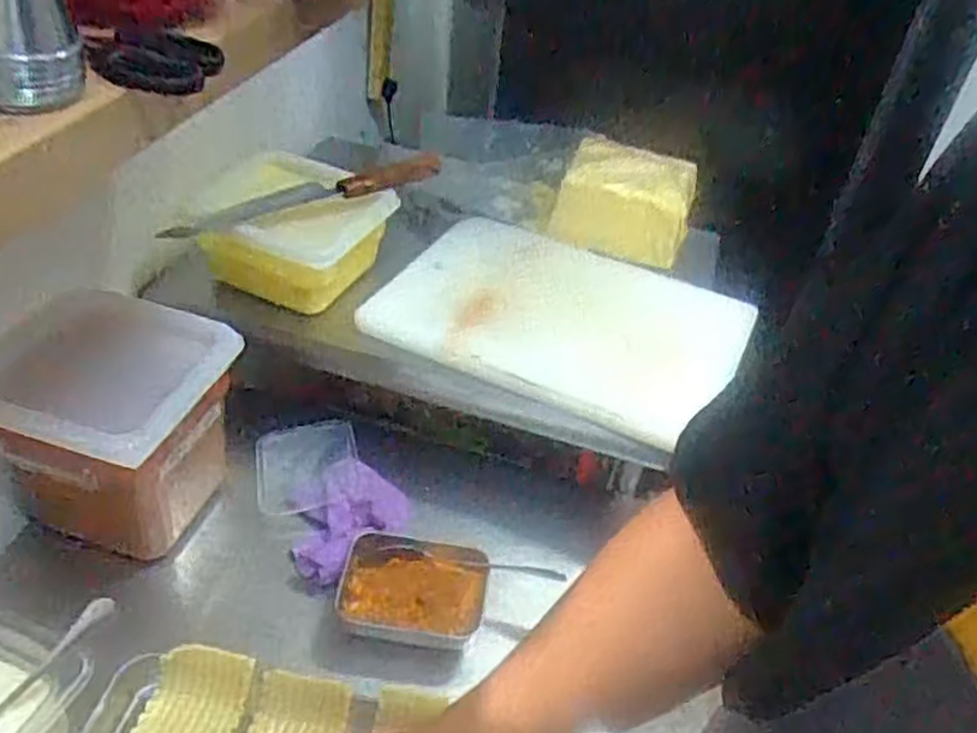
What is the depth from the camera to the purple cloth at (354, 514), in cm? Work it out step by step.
Edges: (390, 481), (297, 575)
Physical size across the view ≈ 13.7 cm
Size in the image = √((390 - 297)² + (575 - 481)²) = 132 px
Focal length ≈ 810 px
Distance from the camera = focal length × physical size / size in the image = 810 × 13.7 / 132 = 84.1 cm
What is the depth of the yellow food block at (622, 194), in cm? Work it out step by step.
Edges: (559, 185), (688, 223)
Physical size across the view ≈ 18.8 cm
Size in the image = √((688 - 559)² + (223 - 185)²) = 134 px
Distance from the camera = focal length × physical size / size in the image = 810 × 18.8 / 134 = 113.6 cm
